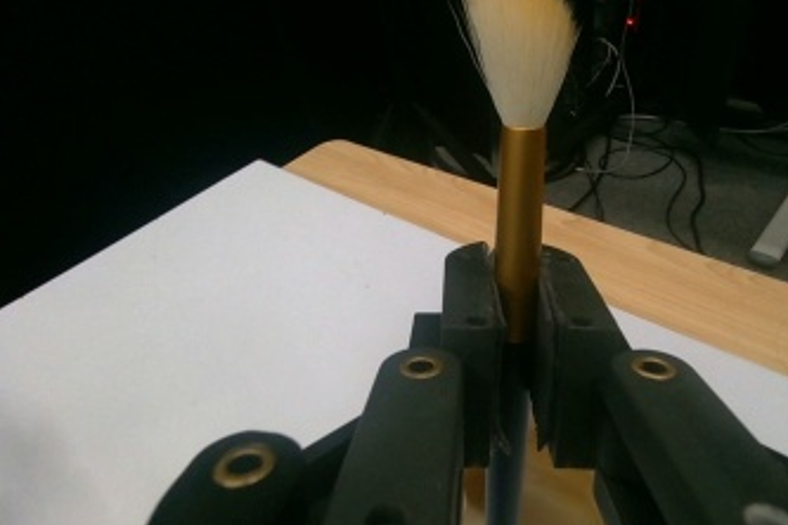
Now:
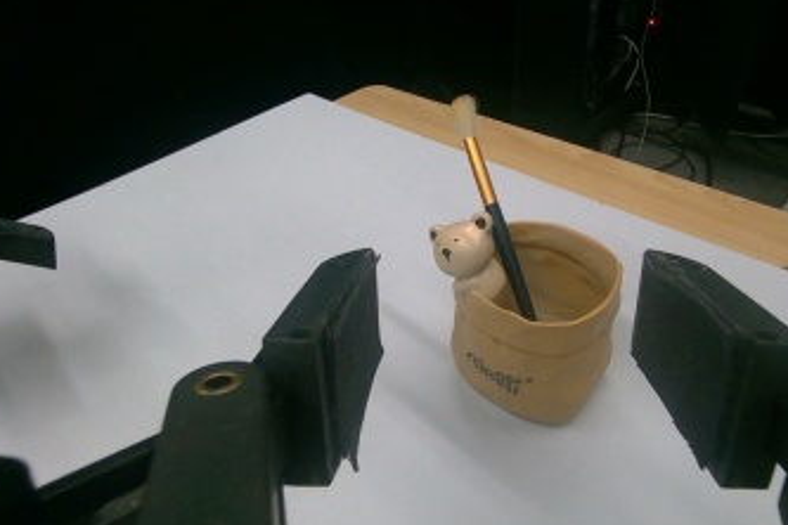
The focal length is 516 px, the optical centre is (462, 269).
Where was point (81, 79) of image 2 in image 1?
[22, 146]
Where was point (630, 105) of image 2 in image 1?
[614, 109]
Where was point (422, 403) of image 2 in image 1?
out of view
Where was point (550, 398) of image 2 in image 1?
out of view
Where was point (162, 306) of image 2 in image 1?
[75, 474]
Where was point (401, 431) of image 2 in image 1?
out of view
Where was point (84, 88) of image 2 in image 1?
[25, 156]
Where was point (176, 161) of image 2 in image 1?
[108, 260]
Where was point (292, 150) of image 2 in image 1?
[238, 237]
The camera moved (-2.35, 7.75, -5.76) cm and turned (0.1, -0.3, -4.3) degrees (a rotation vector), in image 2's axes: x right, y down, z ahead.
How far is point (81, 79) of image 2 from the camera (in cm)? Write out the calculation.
Same point in image 1: (22, 146)
Lens distortion: small
With the camera's turn undone = (22, 146) rotated by (-0.1, 0.3, 4.3) degrees = (37, 115)
Shift in x = 37 - 81 = -44 px
Pixels from centre = 37 - 462 = -425 px
Depth = (focal length * move right - pixels from centre * move ahead) / shift = (516 * (-2.35) - (-425) * (-5.76)) / (-44) = (-1212.6 - 2448) / (-44) = -3660.6 / (-44) = 83.2 cm
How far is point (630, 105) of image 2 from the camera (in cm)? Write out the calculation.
Same point in image 1: (614, 109)
Lens distortion: small
With the camera's turn undone = (614, 109) rotated by (-0.1, 0.3, 4.3) degrees = (628, 122)
Shift in y = 122 - 105 = 17 px
Pixels from centre = 122 - 269 = -147 px
Depth = (focal length * move down - pixels from centre * move ahead) / shift = (516 * 7.75 - (-147) * (-5.76)) / 17 = (3999 - 846.72) / 17 = 3152.28 / 17 = 185.4 cm
